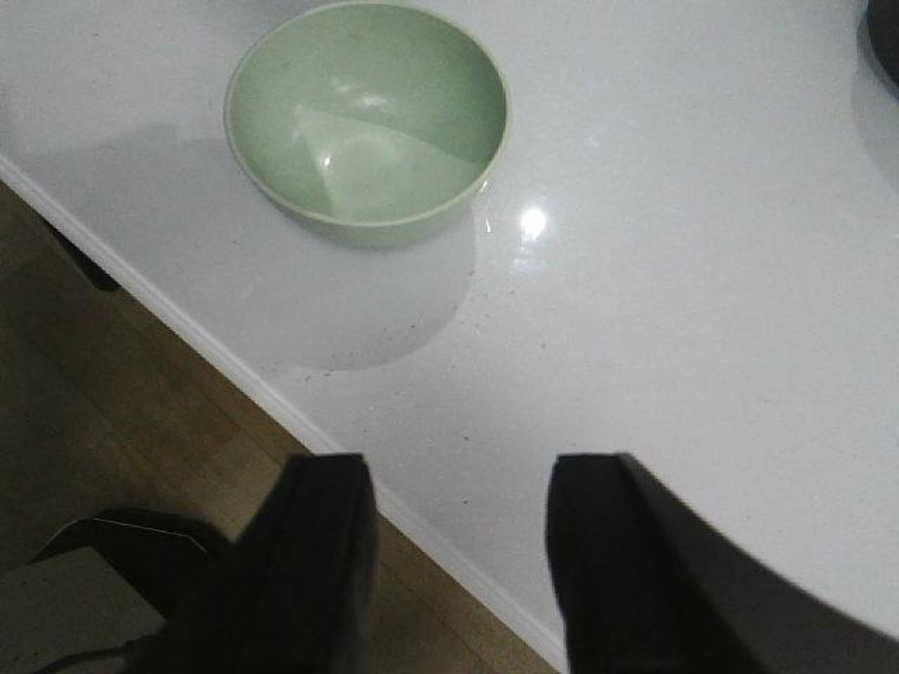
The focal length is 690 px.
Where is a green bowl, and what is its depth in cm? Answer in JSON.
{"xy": [367, 124], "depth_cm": 37.6}
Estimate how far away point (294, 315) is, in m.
0.345
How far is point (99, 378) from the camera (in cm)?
111.4
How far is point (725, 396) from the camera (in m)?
0.340
